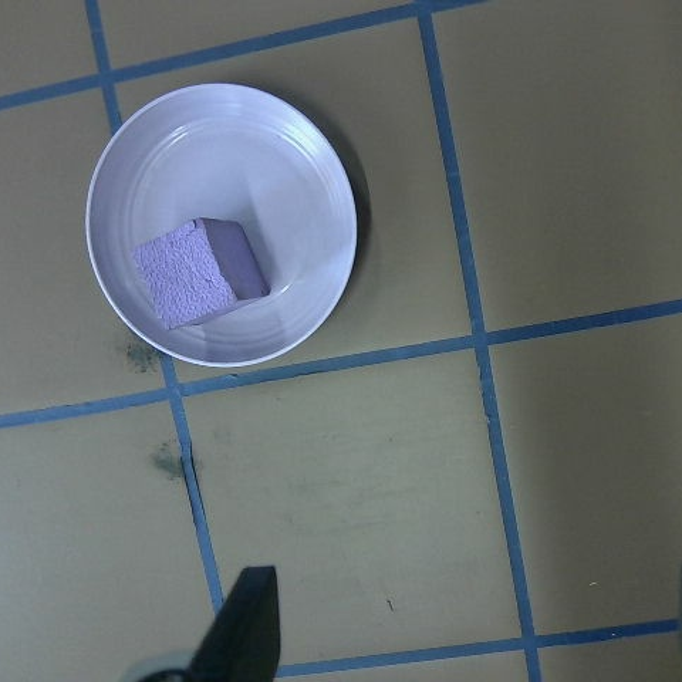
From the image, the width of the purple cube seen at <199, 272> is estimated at 7.7 cm.
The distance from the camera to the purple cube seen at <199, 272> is 42.4 cm.
